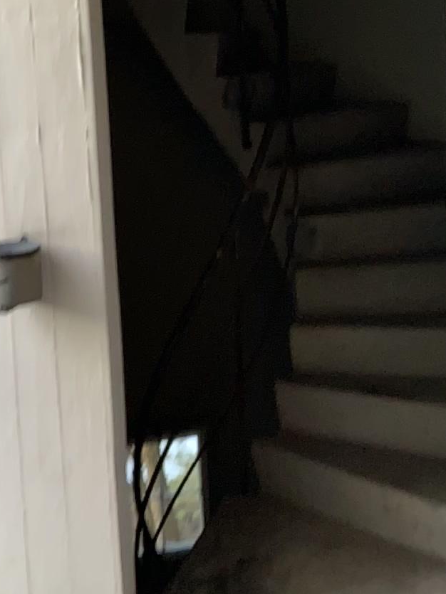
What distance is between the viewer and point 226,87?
454 centimetres

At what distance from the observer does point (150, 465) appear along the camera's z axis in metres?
3.39

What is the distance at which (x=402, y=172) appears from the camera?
4691 mm

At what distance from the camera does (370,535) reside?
3.87 metres

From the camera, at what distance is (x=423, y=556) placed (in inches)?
145

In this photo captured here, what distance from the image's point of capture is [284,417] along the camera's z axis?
4303 mm

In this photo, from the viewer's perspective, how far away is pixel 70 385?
120 inches

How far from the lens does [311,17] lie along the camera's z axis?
4562mm

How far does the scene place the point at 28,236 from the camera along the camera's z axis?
298cm
